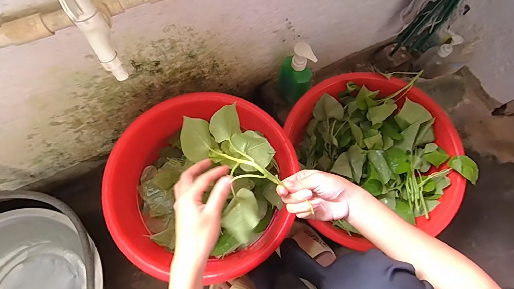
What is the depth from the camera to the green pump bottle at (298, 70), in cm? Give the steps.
Edges: (306, 42), (289, 104)
True size across the line of sight ~ 16.4 cm
Apparent size = sqrt((306 - 289)**2 + (104 - 42)**2) = 64 px
Focal length ~ 250 px
Depth = focal length * true size / apparent size = 250 * 16.4 / 64 = 64.1 cm
